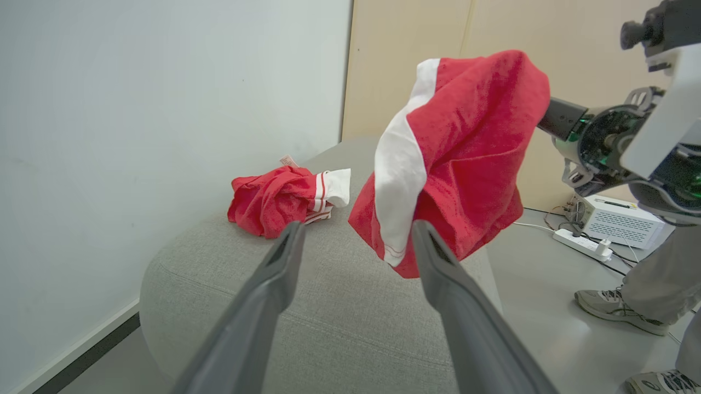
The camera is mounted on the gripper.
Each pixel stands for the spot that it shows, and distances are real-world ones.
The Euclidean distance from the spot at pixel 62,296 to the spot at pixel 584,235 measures 186.1 cm.
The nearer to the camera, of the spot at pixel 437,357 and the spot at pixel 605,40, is the spot at pixel 437,357.
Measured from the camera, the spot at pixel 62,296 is 46.3 cm away.
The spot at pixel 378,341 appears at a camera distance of 31.5 cm.
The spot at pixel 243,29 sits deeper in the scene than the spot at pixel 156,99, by 17.5 cm.
